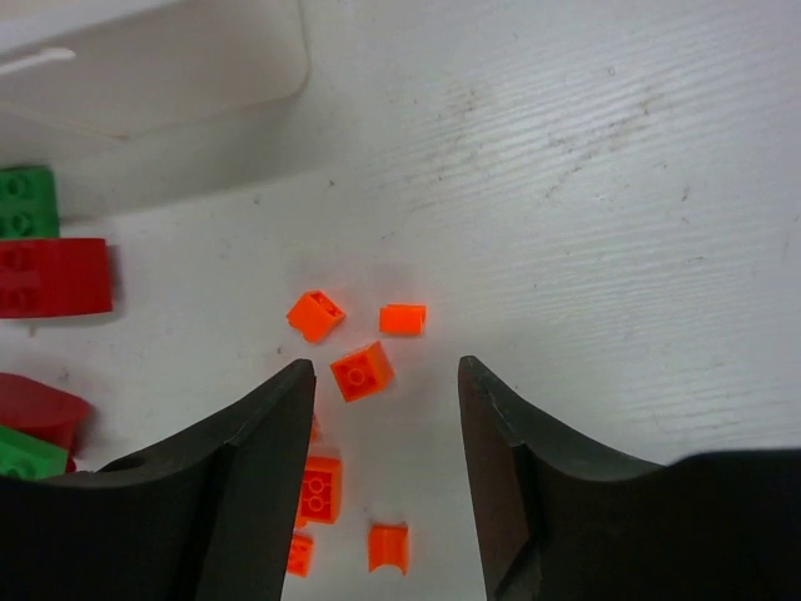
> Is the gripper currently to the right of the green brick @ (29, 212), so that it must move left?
yes
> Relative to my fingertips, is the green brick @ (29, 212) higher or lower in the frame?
In the frame, the green brick @ (29, 212) appears higher than the fingertips.
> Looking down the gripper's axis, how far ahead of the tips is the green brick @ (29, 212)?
Looks like 0.088 m.
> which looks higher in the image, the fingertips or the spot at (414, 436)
In the image, the fingertips appear higher than the spot at (414, 436).
